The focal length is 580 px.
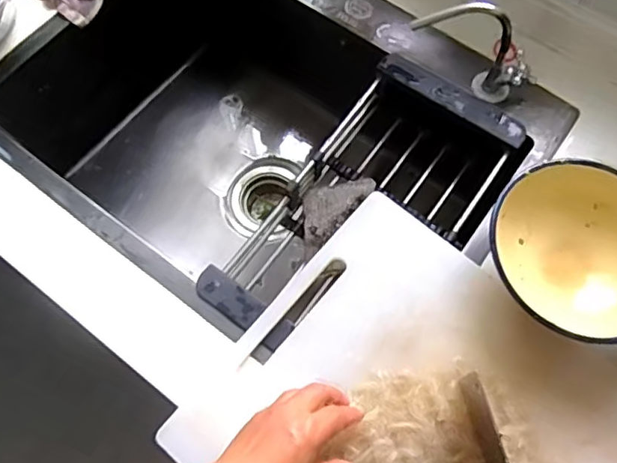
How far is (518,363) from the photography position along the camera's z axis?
513mm

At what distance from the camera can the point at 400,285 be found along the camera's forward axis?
55.4cm

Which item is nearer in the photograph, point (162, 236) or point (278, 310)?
point (278, 310)

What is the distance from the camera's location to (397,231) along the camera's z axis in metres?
0.572

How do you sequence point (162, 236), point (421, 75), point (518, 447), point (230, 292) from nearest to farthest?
point (518, 447) → point (230, 292) → point (421, 75) → point (162, 236)

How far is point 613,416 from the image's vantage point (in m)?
0.501

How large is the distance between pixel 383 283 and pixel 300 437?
187 millimetres

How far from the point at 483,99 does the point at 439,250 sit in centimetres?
19.6

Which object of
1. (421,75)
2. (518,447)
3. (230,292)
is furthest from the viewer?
(421,75)

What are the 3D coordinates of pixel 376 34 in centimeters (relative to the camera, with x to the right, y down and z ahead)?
(8.2, -23.5, 67.2)

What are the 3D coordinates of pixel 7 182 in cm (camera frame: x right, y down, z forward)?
(-34.4, -5.8, 67.6)

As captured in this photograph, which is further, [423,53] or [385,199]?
[423,53]

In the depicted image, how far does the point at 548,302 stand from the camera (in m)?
0.532

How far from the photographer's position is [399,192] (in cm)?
67.3

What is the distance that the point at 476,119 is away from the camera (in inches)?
24.66

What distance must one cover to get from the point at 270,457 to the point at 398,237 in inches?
9.85

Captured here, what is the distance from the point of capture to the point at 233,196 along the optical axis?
2.652 ft

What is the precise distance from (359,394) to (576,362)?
20.0 centimetres

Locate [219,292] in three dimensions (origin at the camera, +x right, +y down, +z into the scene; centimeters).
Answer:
(-8.3, 5.7, 55.2)

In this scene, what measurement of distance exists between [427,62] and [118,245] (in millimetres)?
394

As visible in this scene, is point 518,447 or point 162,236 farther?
point 162,236

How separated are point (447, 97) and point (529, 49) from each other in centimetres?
14.0

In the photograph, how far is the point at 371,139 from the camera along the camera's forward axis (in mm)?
701
